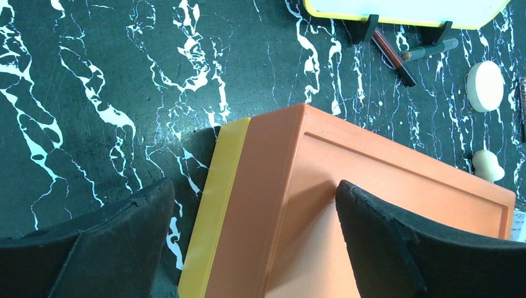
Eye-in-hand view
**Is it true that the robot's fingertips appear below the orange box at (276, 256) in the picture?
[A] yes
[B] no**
B

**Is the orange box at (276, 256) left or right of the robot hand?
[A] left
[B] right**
B

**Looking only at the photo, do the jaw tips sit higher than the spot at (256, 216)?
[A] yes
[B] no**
A

